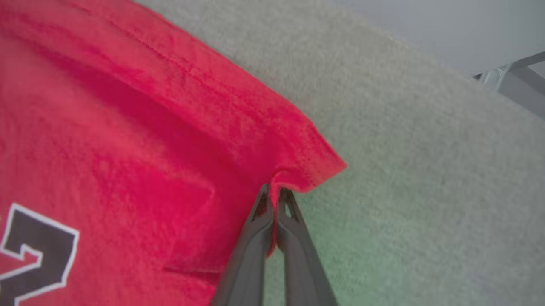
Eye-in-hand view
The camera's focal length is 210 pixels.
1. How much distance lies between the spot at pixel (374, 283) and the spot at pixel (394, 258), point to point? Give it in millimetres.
17
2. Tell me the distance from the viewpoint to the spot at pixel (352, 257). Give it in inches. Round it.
4
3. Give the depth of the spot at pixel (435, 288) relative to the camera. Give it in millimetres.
114
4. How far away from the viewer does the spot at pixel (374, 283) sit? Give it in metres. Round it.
0.11
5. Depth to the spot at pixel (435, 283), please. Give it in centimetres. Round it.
11
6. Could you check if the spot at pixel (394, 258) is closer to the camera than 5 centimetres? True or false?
false
